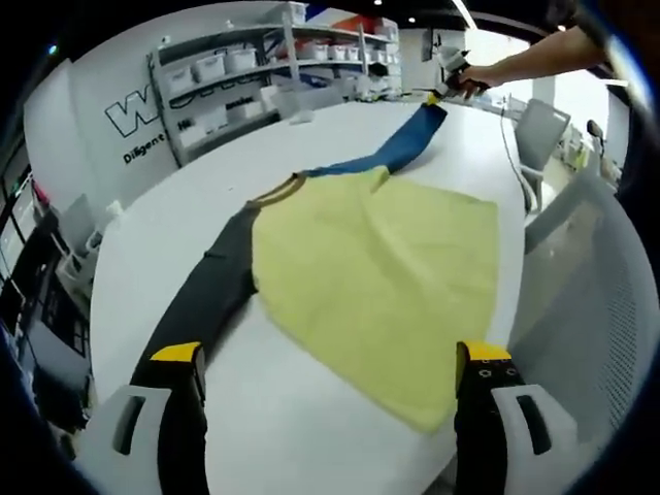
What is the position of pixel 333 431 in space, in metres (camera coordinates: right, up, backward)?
(-0.001, -0.152, -0.134)

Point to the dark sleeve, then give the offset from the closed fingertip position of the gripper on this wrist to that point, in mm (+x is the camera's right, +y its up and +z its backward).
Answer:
(201, 299), offset (-169, -17, -115)

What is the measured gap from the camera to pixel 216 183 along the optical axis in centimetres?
53.2

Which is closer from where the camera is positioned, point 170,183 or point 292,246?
point 292,246

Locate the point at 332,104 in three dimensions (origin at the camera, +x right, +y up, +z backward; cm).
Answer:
(-1.6, 105.6, -138.2)

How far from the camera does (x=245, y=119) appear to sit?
74.86 inches

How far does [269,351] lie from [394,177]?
14.68 inches

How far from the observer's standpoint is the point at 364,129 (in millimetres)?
720

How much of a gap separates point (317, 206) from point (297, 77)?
253.3cm

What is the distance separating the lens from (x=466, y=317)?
0.630 feet

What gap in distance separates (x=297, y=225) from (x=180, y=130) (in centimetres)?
254.6

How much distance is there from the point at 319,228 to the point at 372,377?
214 mm

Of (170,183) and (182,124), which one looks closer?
(170,183)

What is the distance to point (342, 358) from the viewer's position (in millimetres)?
183

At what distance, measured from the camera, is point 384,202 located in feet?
1.153

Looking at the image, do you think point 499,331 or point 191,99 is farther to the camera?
point 191,99

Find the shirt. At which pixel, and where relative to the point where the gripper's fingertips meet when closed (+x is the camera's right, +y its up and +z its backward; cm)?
(383,263), offset (6.0, 3.1, -13.3)

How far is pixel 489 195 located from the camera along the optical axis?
343 mm

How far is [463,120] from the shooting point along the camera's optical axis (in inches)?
33.57
